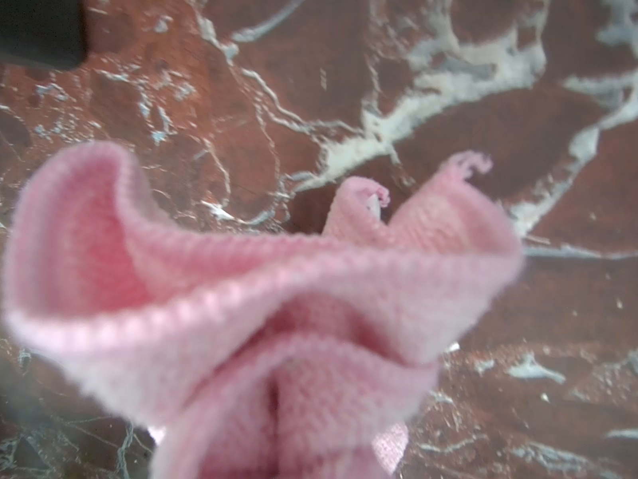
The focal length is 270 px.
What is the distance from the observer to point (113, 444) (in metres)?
0.210

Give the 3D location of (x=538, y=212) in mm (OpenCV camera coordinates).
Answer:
(97, -12, 133)

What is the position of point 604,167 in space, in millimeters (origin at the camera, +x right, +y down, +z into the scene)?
(118, -28, 126)

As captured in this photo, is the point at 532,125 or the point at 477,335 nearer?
the point at 532,125

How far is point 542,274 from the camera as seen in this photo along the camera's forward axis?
0.141m

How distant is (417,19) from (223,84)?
0.090 meters

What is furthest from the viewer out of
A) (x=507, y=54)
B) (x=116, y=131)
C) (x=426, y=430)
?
(x=426, y=430)

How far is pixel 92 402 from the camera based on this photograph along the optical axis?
200 millimetres

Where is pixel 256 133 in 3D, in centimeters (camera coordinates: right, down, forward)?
(-3.2, -5.1, 13.4)

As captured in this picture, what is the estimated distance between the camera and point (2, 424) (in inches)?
8.76

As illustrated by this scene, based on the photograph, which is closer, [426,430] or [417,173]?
[417,173]

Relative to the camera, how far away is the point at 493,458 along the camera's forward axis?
0.171m

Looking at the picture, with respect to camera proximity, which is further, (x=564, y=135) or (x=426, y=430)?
(x=426, y=430)

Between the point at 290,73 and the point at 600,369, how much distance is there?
202mm

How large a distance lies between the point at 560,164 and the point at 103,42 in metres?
0.226

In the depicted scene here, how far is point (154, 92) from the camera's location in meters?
0.132

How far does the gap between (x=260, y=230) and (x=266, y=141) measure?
0.145 feet

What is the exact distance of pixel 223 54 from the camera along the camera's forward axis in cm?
12.5

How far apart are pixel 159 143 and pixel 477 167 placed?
0.161m

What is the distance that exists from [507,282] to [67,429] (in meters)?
0.347

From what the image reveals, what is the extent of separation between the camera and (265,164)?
5.41 inches

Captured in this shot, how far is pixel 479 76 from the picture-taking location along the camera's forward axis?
12.1cm

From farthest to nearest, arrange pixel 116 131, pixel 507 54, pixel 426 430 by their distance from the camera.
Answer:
pixel 426 430
pixel 116 131
pixel 507 54
